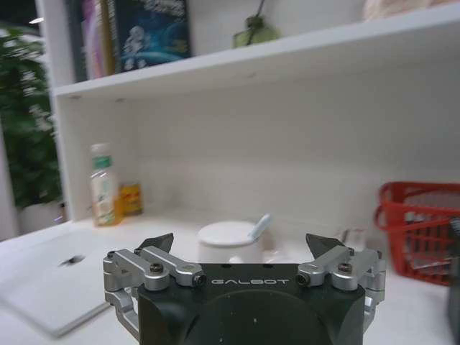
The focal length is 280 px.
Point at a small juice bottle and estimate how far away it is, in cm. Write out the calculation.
Location: (108, 212)
Endpoints: (100, 144), (108, 225)
Apparent size = √((108 - 100)² + (225 - 144)²) = 81 px
Actual size ≈ 19.9 cm
Depth = focal length · actual size / apparent size = 280 · 19.9 / 81 = 68.8 cm
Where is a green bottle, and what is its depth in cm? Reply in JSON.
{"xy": [259, 32], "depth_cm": 60.1}
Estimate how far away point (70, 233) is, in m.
0.644
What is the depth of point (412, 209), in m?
0.377
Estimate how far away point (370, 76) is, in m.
0.532
